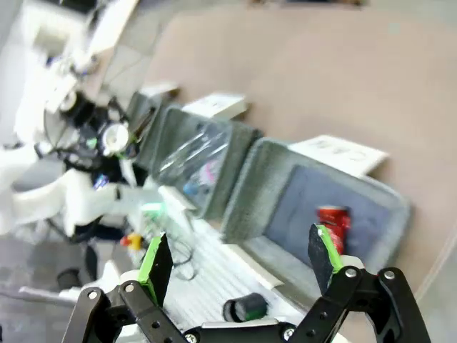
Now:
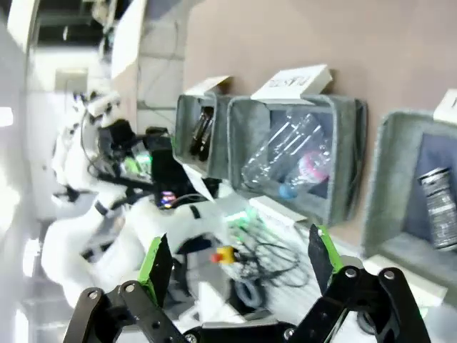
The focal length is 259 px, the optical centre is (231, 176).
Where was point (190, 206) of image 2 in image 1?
[116, 185]
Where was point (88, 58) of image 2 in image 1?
[73, 26]
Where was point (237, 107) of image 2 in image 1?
[173, 113]
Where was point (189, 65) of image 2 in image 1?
[153, 68]
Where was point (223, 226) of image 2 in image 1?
[139, 214]
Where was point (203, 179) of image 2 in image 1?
[133, 164]
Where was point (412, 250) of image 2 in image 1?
[268, 251]
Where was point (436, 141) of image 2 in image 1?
[304, 173]
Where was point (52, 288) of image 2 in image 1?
out of view
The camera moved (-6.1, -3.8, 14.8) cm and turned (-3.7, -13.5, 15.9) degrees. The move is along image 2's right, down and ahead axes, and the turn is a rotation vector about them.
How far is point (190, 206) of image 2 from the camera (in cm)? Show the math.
Same point in image 1: (116, 185)
Lens distortion: too large to triangulate
Depth ≈ 89.1 cm
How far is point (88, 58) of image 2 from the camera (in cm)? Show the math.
Same point in image 1: (73, 26)
Lens distortion: too large to triangulate
Depth ≈ 362.3 cm
